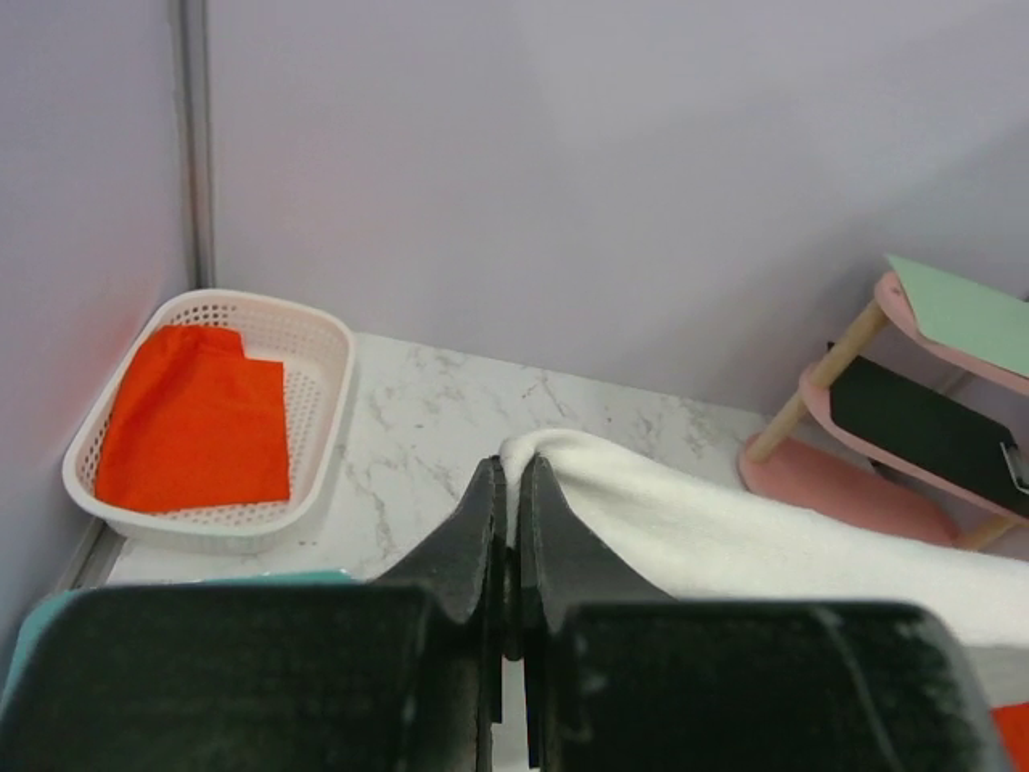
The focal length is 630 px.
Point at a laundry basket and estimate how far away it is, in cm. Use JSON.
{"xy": [306, 338], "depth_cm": 86.0}
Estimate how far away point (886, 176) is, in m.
0.818
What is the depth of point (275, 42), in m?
0.681
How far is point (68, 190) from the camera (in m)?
0.523
